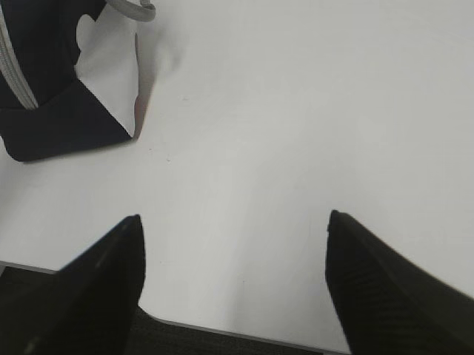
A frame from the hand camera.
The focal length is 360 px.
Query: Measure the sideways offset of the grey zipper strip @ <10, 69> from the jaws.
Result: Left: 7.2 in.
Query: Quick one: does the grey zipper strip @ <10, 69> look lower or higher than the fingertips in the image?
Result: Higher.
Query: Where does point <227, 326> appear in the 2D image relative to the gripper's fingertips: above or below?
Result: Below.
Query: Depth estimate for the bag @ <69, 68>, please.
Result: Roughly 13.9 in.
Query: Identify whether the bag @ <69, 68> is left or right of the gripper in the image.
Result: Left.
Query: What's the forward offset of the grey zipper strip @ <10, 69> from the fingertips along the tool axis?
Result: Roughly 8.5 in.
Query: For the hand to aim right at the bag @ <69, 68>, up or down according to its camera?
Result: Up.
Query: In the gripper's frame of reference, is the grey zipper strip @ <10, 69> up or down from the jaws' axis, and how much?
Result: Up: 0.7 in.
